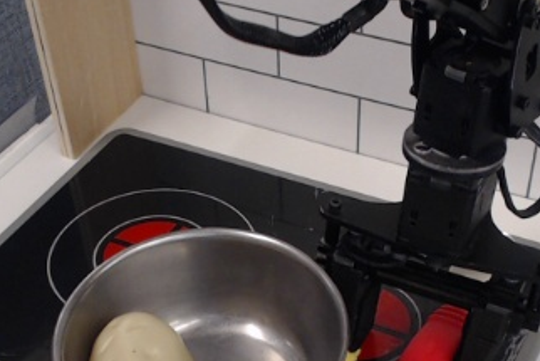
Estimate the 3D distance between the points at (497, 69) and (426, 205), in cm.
6.0
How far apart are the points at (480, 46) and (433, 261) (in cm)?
8.6
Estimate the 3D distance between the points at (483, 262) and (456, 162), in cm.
4.9
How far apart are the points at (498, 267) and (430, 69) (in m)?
0.087
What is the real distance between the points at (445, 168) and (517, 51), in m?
0.052
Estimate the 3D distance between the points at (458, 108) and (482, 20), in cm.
5.2
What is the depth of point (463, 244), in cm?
40.8
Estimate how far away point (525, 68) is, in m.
0.358
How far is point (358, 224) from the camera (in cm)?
42.9
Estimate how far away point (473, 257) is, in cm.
41.6
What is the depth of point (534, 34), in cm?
35.0
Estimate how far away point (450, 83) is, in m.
0.370
